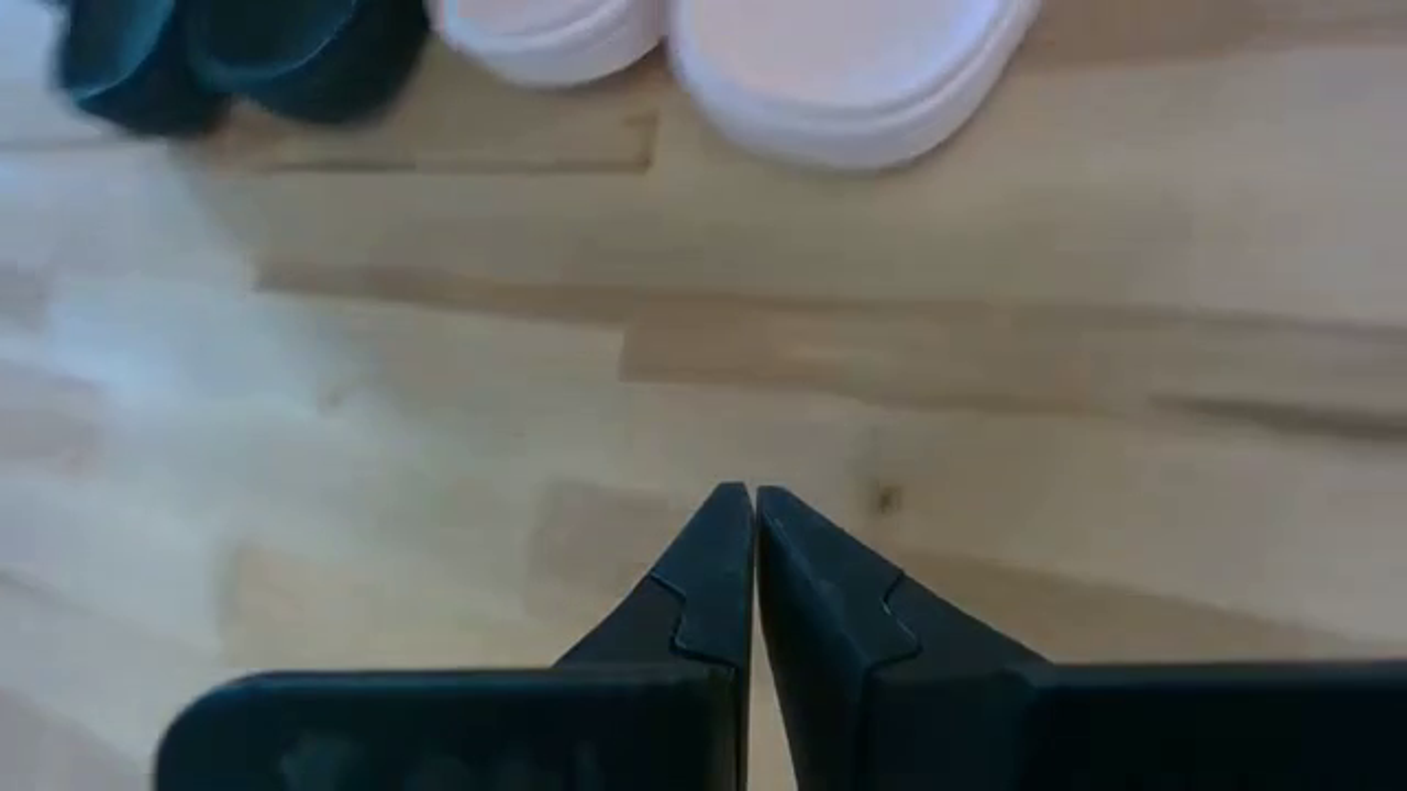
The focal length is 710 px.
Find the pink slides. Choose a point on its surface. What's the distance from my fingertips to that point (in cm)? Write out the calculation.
Where the fingertips would meet: pixel (768, 516), depth ≈ 10.9 cm
Pink slides: pixel (748, 53), depth ≈ 15.7 cm
Ahead = object depth - fingertip depth = 15.7 - 10.9 = 4.8 cm
Right of the fingertips ≈ 0.0 cm
Down from the fingertips ≈ -9.4 cm
Straight-line distance = sqrt(ahead^2 + right^2 + down^2) = sqrt(4.8^2 + 0.0^2 + (-9.4)^2) = 10.6 cm
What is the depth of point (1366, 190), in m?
0.137
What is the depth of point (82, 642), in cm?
28.1
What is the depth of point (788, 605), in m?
0.085
